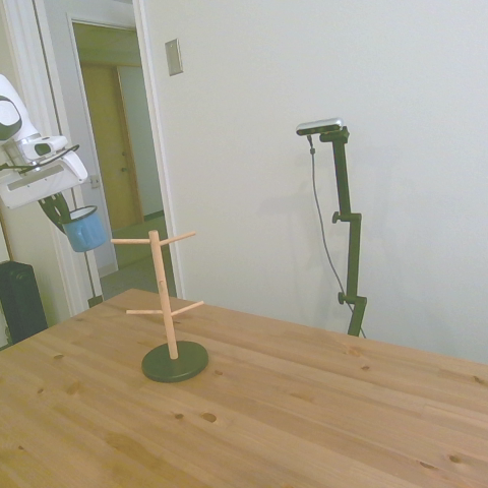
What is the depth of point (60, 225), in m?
0.895
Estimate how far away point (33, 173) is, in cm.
84.5
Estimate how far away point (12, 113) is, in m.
0.748
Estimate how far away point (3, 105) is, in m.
0.731
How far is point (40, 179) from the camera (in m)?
0.846
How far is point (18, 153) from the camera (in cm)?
80.1
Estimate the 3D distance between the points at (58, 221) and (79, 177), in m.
0.123
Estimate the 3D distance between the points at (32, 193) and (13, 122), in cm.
16.7
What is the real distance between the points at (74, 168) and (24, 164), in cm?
10.1
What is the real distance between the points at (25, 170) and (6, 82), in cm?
16.9
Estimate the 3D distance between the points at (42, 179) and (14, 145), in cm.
8.5
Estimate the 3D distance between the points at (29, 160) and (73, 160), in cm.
8.4
